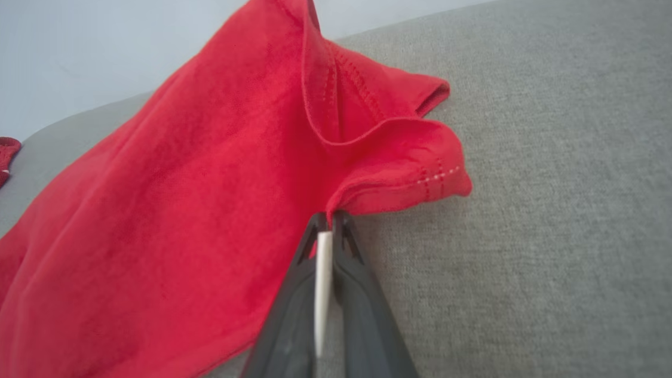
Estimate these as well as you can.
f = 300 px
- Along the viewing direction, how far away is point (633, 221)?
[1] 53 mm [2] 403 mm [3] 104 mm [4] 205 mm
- 3
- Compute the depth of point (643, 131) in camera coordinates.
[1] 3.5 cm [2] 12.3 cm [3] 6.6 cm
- 2
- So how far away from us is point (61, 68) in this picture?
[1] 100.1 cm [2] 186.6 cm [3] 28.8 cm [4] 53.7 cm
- 4
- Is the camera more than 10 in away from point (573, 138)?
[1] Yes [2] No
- 2
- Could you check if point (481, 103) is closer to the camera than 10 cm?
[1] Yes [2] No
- 2
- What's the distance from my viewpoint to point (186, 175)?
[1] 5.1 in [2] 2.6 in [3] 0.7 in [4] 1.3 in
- 1
